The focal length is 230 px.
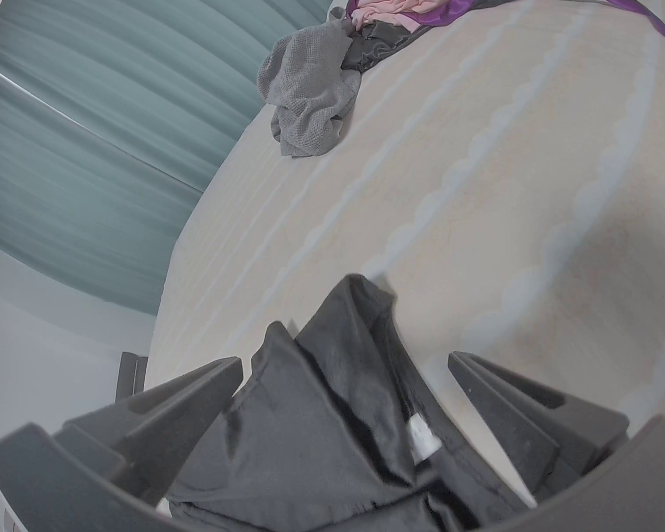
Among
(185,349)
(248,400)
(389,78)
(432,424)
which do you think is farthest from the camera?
(185,349)

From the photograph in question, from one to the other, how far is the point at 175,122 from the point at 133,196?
2.126 feet

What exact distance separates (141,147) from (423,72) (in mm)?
1712

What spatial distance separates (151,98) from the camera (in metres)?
0.914

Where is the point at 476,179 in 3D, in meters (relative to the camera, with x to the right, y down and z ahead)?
(0.089, -0.052, 0.119)

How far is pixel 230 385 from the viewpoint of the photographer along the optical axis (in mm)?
83

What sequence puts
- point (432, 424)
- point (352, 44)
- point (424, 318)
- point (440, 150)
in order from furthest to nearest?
point (352, 44) > point (440, 150) > point (424, 318) > point (432, 424)

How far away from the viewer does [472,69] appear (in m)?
0.139

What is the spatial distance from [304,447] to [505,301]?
151mm

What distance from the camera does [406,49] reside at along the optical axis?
0.752 feet

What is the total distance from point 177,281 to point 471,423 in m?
0.955

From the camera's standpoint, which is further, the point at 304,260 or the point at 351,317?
the point at 304,260

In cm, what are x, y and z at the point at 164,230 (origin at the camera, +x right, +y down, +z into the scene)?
(-133.2, -25.9, 153.7)

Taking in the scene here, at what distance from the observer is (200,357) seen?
33.9 cm

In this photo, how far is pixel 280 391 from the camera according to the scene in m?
0.163

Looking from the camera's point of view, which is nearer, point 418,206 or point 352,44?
point 418,206

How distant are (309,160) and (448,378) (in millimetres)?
282

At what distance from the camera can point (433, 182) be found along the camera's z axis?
14.1cm

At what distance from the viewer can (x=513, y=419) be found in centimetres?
4.6

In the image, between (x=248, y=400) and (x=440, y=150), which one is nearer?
(x=440, y=150)

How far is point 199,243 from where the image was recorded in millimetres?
677

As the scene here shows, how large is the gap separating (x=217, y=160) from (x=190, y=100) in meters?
0.423

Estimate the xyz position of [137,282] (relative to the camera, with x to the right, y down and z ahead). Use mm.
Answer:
(-1879, 191, 1787)
